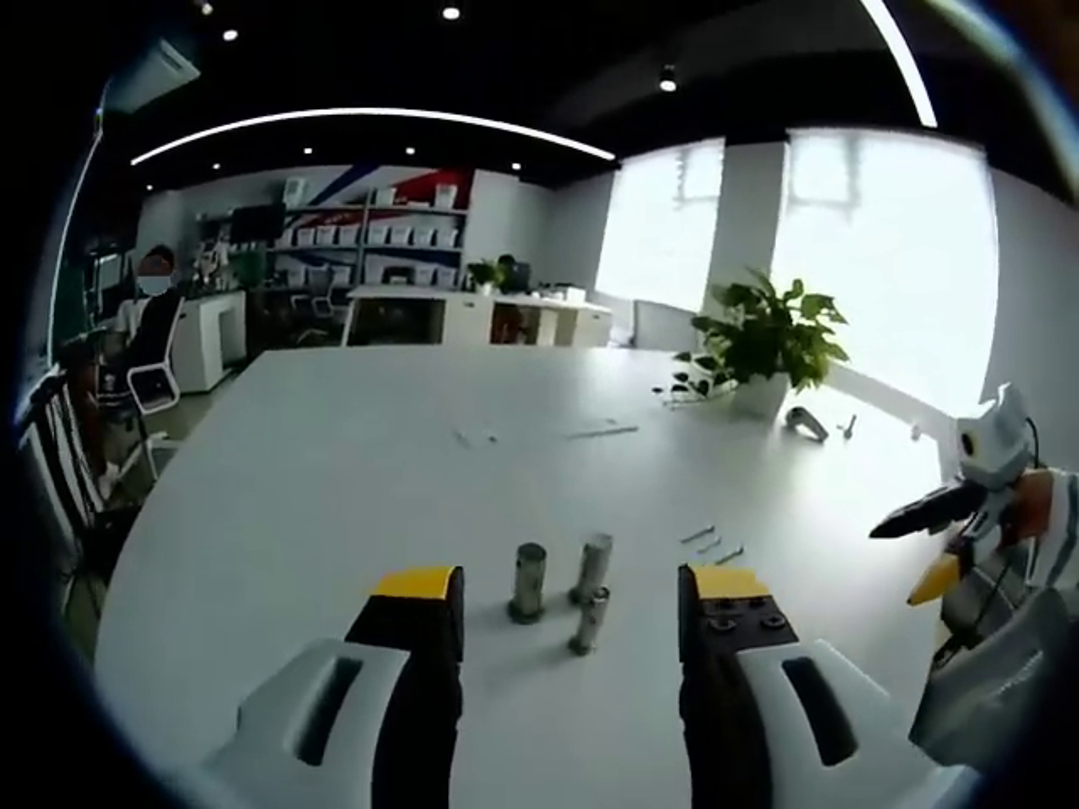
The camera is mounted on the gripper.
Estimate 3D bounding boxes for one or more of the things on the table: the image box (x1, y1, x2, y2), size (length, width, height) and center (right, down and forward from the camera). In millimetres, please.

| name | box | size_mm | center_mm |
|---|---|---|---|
| metal cylinder | [568, 587, 610, 656] | [15, 9, 62] | [28, 140, 190] |
| metal cylinder | [507, 543, 546, 624] | [20, 16, 62] | [-9, 125, 218] |

